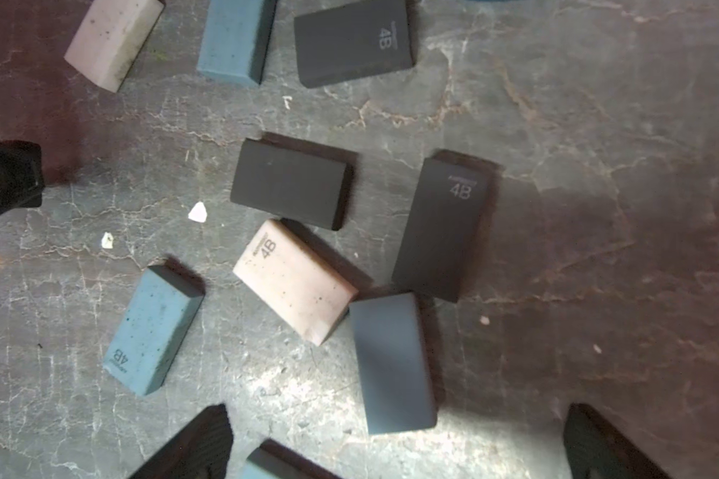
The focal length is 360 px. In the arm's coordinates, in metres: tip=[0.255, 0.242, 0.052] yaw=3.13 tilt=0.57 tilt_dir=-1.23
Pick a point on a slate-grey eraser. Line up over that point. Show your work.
Slate-grey eraser: pixel (393, 363)
Going straight down, the gripper lands at: (418, 385)
Error right in the picture ≈ -0.009 m
Error up in the picture ≈ 0.006 m
Picture right, in the arm's axes = (cos(yaw), sin(yaw)) = (cos(3.13), sin(3.13)) = (-1.000, 0.012)
Picture up, in the arm's axes = (-sin(yaw), cos(yaw)) = (-0.012, -1.000)
Move = error right × picture right + error up × picture up = -0.009 × (-1.000, 0.012) + 0.006 × (-0.012, -1.000) = (0.009, -0.006) m
Goal = tip + move = (0.255, 0.242) + (0.009, -0.006) = (0.264, 0.236) m
Length of the move = √(0.009² + (-0.006)²) = 0.011 m
Lined up before moving (within 0.02 m)? 0.011 < 0.02, so yes
